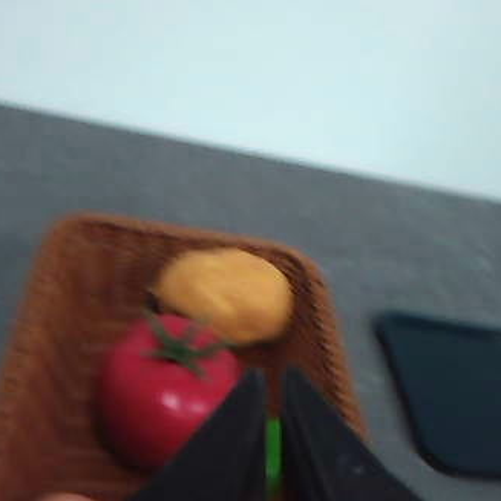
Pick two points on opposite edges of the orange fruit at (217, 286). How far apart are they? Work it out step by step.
Physical size ≈ 9.0 cm
Opposite edges: (173, 260), (285, 326)
Size in the image = √((285 − 173)² + (326 − 260)²) = 130 px
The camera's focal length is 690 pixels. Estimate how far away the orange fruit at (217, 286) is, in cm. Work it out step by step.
Depth = focal length × physical size / size in the image = 690 × 9.0 / 130 = 47.8 cm
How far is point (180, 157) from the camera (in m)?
0.75
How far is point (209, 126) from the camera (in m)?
0.80
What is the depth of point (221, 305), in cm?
45.4
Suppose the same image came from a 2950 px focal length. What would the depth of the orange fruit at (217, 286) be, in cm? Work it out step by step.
Depth = focal length × physical size / size in the image = 2950 × 9.0 / 130 = 204.2 cm
